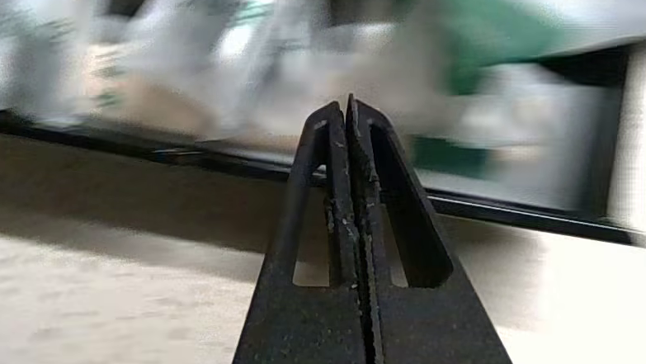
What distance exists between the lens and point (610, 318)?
0.657 feet

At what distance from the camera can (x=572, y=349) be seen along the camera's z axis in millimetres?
200

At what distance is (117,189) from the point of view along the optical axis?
7.60 inches

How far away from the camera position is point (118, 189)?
193 millimetres

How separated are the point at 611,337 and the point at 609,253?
0.097 feet

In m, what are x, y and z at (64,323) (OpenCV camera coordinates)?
(-0.093, 0.051, 0.193)

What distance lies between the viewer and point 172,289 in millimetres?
194

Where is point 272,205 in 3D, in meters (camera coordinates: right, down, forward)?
(-0.018, 0.009, 0.195)

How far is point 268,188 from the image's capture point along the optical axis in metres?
0.195

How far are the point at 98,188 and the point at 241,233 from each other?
54 mm

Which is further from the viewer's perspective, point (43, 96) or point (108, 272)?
point (108, 272)

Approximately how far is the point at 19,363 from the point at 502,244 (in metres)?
0.179

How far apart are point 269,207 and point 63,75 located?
81 millimetres

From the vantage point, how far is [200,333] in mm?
195

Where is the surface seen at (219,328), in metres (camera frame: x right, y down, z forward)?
(-0.038, 0.052, 0.195)

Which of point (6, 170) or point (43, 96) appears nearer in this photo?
point (43, 96)

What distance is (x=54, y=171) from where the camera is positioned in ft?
0.628

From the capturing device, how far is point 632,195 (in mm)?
202

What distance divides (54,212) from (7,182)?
2.0 cm

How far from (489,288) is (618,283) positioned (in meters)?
0.047
